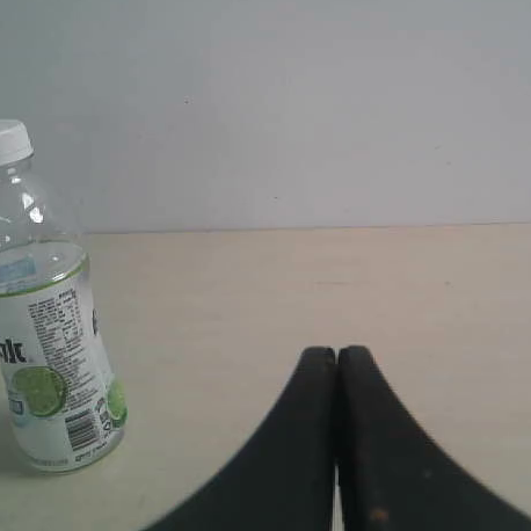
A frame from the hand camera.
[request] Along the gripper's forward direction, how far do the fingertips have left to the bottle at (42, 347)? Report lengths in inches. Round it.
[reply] 7 inches from the fingertips.
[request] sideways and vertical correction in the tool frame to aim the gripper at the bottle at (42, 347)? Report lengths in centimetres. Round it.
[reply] It's 16 centimetres left and 10 centimetres down in the gripper's frame.
